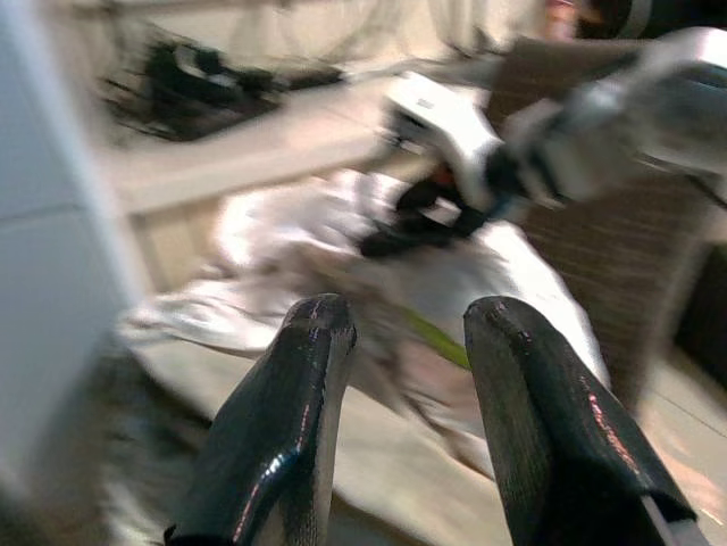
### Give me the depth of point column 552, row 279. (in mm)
That's 370mm.

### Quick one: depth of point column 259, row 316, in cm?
Maybe 33.9cm.

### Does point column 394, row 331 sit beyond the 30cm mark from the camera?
Yes.

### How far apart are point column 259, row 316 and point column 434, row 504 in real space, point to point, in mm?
~174mm

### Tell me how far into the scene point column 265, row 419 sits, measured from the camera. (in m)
Its depth is about 0.061m.

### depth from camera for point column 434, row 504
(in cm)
It's about 24.5cm away.

